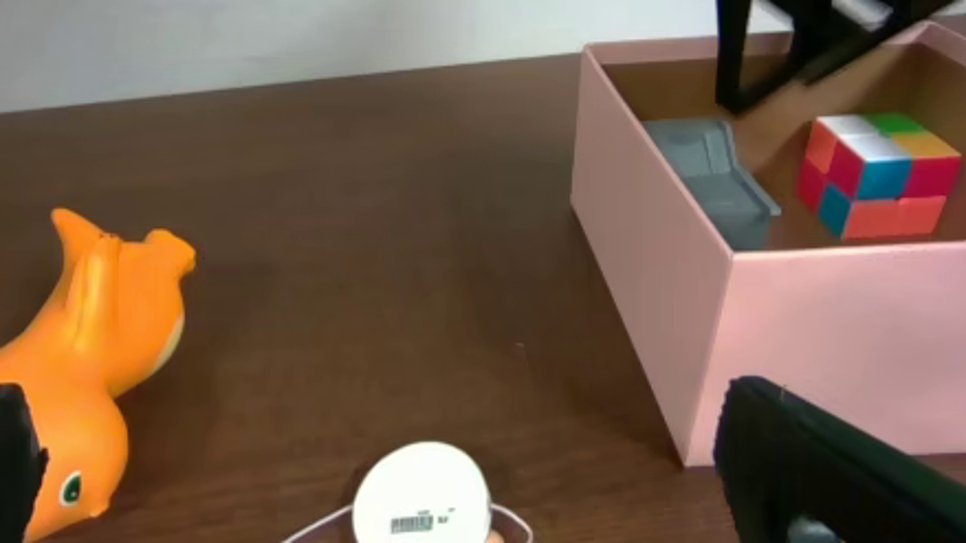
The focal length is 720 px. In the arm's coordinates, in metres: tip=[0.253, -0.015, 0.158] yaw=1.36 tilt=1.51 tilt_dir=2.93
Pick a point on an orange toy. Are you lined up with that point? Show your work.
Orange toy: at (97, 341)
Where the gripper would land if it went straight down: below the picture
Offset right in the picture ≈ -0.118 m
Offset up in the picture ≈ 0.139 m
Picture right, in the arm's axes = (cos(yaw), sin(yaw)) = (cos(1.36), sin(1.36)) = (0.209, 0.978)
Picture up, in the arm's axes = (-sin(yaw), cos(yaw)) = (-0.978, 0.209)
Move = offset right × picture right + offset up × picture up = -0.118 × (0.209, 0.978) + 0.139 × (-0.978, 0.209) = (-0.161, -0.086) m
New position = tip + move = (0.253, -0.015) + (-0.161, -0.086) = (0.092, -0.101) m
Distance to move = √((-0.161)² + (-0.086)²) = 0.183 m
Lined up (within 0.02 m)? 0.183 ≥ 0.02, so no
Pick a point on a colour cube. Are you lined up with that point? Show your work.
Colour cube: at (879, 172)
Where the gripper would land if it went straight down: below the picture
Offset right in the picture ≈ 0.246 m
Offset up in the picture ≈ 0.249 m
Picture right, in the arm's axes = (cos(yaw), sin(yaw)) = (cos(1.36), sin(1.36)) = (0.209, 0.978)
Picture up, in the arm's axes = (-sin(yaw), cos(yaw)) = (-0.978, 0.209)
Move = offset right × picture right + offset up × picture up = 0.246 × (0.209, 0.978) + 0.249 × (-0.978, 0.209) = (-0.192, 0.293) m
New position = tip + move = (0.253, -0.015) + (-0.192, 0.293) = (0.061, 0.278) m
Distance to move = √((-0.192)² + 0.293²) = 0.350 m
Lined up (within 0.02 m)? 0.350 ≥ 0.02, so no
